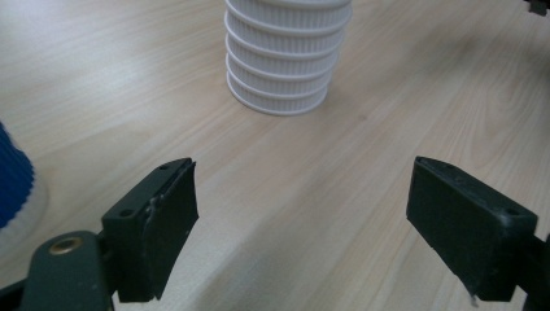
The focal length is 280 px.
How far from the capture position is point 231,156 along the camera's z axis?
0.571 feet

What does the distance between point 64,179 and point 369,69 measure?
237mm

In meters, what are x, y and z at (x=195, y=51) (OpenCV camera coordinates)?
(-0.067, -0.088, 0.237)

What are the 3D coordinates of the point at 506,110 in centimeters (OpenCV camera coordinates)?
(19.3, -3.8, 23.3)

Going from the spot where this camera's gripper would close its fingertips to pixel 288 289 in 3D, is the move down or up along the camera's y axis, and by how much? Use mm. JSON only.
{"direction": "down", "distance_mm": 55}

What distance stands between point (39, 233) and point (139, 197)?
102mm

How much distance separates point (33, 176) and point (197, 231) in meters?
0.081

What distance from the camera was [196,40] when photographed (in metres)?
0.247

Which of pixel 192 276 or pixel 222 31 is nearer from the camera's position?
pixel 192 276

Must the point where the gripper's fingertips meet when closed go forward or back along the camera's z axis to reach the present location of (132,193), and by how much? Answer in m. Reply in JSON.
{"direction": "back", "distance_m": 0.038}

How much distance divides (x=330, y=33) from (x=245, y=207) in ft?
0.358

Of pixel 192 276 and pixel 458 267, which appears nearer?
pixel 458 267

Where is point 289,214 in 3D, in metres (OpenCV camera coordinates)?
(0.008, 0.032, 0.154)

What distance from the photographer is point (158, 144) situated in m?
0.173

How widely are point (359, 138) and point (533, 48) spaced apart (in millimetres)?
272

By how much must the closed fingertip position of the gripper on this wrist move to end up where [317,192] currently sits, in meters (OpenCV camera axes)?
(0.015, 0.014, 0.051)

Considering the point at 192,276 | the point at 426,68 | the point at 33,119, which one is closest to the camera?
the point at 192,276

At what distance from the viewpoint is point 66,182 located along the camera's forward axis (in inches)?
5.97

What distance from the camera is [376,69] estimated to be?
250 millimetres

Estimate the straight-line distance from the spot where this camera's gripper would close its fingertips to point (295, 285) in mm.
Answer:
57

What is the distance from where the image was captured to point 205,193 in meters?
0.157

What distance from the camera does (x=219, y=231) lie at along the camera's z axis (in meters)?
0.144

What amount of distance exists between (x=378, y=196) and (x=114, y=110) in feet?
0.581

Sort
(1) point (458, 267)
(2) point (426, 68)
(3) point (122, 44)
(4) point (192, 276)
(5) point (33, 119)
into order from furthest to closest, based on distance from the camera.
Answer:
(2) point (426, 68) → (3) point (122, 44) → (5) point (33, 119) → (4) point (192, 276) → (1) point (458, 267)

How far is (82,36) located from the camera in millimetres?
231

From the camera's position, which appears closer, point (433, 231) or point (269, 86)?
point (433, 231)

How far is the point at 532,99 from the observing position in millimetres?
247
